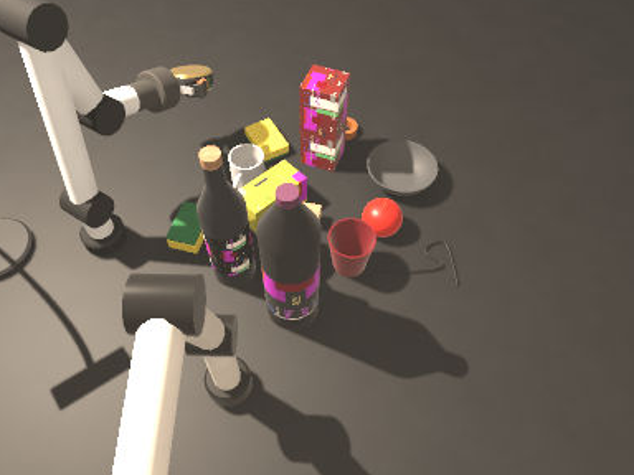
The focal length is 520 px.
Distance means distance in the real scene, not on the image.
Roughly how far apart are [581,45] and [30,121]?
4.373 feet

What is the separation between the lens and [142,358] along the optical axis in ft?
1.346

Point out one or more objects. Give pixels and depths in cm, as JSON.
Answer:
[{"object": "bowl", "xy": [402, 167], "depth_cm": 107.8}, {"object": "box", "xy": [324, 116], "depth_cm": 95.7}, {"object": "bottle", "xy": [225, 223], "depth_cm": 76.4}, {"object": "mug", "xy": [246, 159], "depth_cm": 103.3}]

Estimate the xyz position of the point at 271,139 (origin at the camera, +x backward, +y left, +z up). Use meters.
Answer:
(-1.085, 0.097, 0.207)

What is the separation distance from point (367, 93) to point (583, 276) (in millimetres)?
596

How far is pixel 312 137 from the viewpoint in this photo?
1013 millimetres

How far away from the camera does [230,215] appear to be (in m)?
0.761

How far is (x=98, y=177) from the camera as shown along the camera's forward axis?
1.057 m

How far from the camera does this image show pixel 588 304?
91.5cm

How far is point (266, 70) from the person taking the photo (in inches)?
49.44

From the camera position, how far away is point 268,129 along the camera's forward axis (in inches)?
43.35

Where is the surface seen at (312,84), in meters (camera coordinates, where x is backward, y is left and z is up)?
(-0.926, 0.009, 0.273)

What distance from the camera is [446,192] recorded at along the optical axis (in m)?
1.048

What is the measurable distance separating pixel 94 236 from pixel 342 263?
44.8 centimetres
